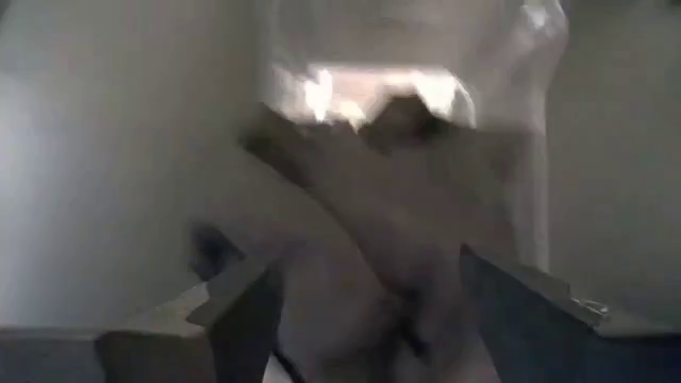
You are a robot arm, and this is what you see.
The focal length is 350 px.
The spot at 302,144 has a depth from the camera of 24.4 cm.
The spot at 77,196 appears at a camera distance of 27.9 cm.
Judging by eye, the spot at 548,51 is 30.1 cm from the camera.
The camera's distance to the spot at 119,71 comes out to 29.1 cm.
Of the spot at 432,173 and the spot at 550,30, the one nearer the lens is the spot at 432,173.
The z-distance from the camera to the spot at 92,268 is 27.3 cm.
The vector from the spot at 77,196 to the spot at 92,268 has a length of 6.1 cm.
